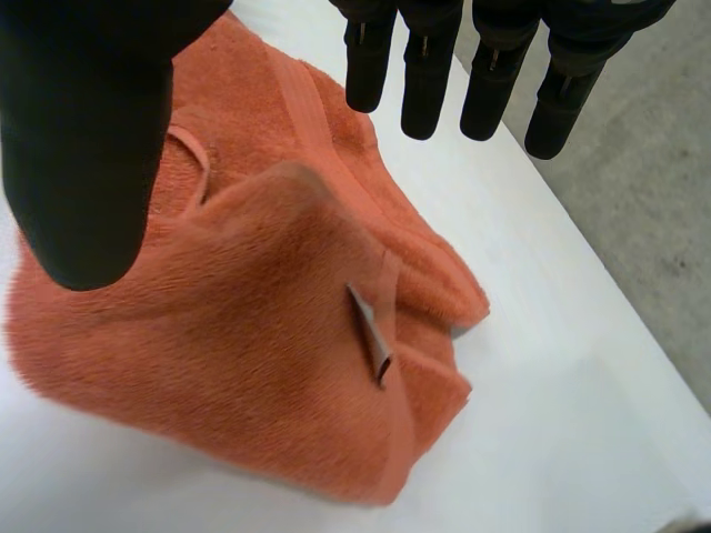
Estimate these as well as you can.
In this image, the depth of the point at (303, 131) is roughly 0.360 meters.
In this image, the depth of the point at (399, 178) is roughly 0.437 meters.
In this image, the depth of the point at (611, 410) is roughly 0.422 meters.
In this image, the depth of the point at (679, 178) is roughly 0.536 meters.
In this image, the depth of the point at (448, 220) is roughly 0.444 meters.
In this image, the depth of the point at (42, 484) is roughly 0.183 meters.
